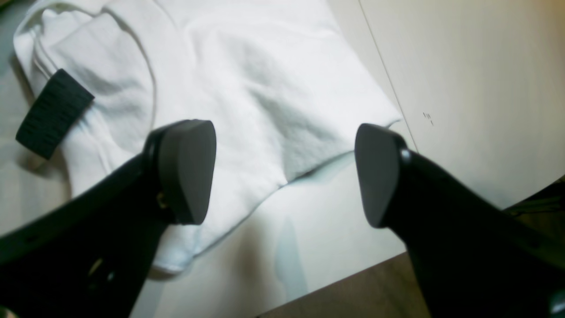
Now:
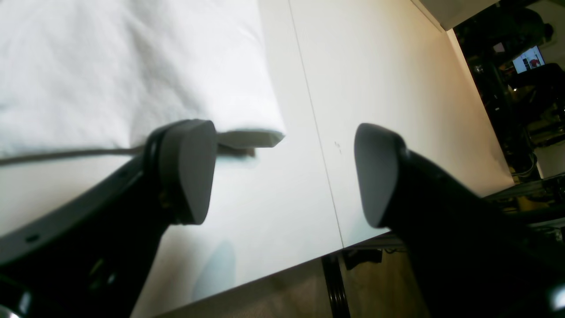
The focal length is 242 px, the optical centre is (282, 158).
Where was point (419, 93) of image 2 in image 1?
[525, 21]
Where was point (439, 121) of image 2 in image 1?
[557, 53]
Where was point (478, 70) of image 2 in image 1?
out of view
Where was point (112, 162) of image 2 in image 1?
hidden
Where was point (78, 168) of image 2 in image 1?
hidden
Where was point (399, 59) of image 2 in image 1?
out of view
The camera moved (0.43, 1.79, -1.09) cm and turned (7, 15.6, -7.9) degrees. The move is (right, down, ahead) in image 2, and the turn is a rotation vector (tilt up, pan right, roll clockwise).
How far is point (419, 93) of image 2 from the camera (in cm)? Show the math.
In image 1: (525, 21)
Lens distortion: small
Corrected for the turn = (525, 21) rotated by (-7, -15.6, 7.9) degrees = (422, 101)
Parallax in y = 101 - 93 = 8 px, too small to triangulate
Estimated depth: about 48.2 cm
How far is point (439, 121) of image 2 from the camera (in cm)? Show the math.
In image 1: (557, 53)
Lens distortion: too large to triangulate
Estimated depth: about 50.4 cm
